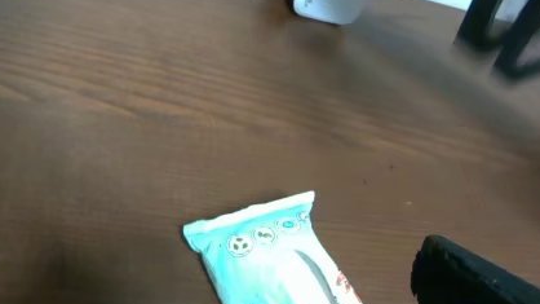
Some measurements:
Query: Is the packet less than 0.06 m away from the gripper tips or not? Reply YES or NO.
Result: NO
